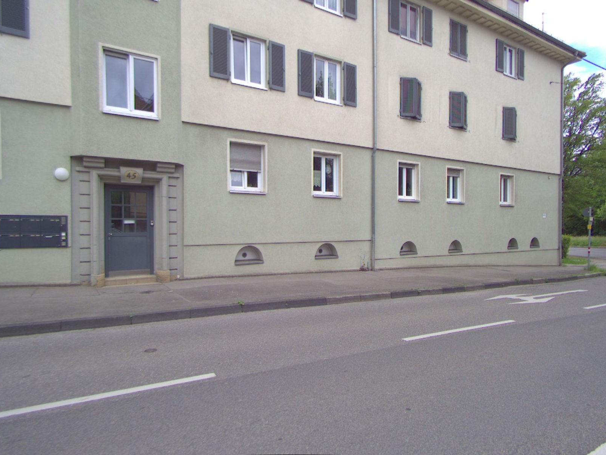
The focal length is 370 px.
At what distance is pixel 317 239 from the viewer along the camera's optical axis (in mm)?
12391

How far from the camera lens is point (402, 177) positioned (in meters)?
14.7

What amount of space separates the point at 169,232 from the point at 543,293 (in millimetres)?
10111

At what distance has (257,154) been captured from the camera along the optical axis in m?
11.3

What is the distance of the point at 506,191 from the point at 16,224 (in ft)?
63.6

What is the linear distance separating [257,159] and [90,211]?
4.74 metres

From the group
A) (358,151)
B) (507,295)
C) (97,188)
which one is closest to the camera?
(97,188)

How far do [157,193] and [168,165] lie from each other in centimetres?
75

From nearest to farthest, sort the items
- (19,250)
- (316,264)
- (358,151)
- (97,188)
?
(19,250), (97,188), (316,264), (358,151)

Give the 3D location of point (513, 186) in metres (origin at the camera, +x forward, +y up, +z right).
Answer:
(18.58, 1.92, 10.34)

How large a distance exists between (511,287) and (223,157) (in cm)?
921

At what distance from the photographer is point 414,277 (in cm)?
1156

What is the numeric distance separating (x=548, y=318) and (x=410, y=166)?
888cm

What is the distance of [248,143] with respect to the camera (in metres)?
11.1

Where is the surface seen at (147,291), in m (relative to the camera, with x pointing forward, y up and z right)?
(8.19, -1.37, -3.44)

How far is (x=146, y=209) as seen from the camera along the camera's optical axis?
981 cm

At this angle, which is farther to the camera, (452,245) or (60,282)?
(452,245)

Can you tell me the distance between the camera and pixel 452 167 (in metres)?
16.3

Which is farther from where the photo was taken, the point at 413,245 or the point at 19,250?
the point at 413,245

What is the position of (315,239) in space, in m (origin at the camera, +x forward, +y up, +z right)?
(12.32, -0.37, 0.39)

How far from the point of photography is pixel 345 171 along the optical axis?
42.4 ft

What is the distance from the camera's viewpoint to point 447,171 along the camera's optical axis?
634 inches

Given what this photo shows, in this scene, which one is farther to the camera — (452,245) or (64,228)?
(452,245)
